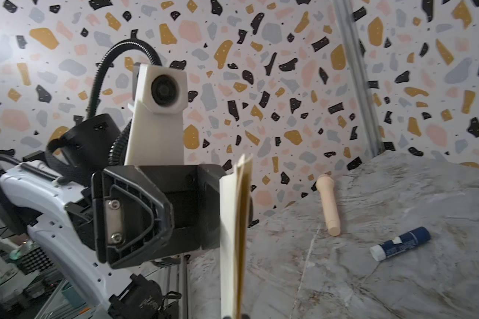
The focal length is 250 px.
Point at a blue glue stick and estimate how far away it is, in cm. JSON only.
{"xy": [417, 236], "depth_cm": 43.9}
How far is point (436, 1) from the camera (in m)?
0.506
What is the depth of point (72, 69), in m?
0.645
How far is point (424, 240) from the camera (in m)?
0.439
